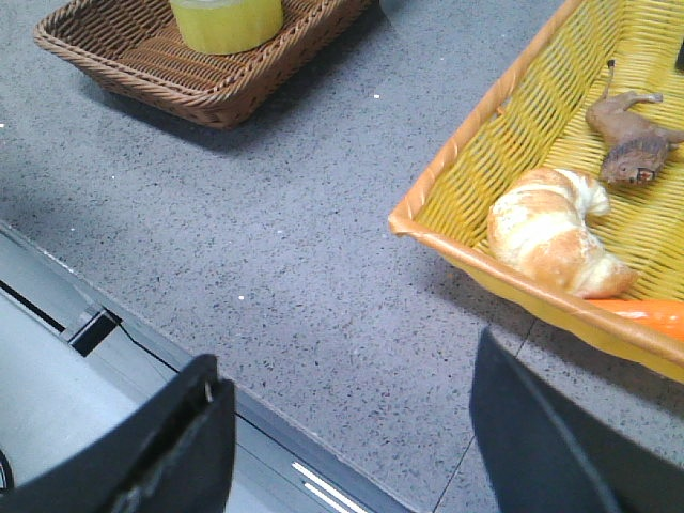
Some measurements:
Prompt: If something struck the carrot located at column 658, row 314 on its left as seen in the photo, would the carrot located at column 658, row 314 move toward the edge or the middle of the frame?
Response: the edge

Prompt: Would lifting the carrot located at column 658, row 314 straight up in the picture leave it on the left side of the image?
Response: no

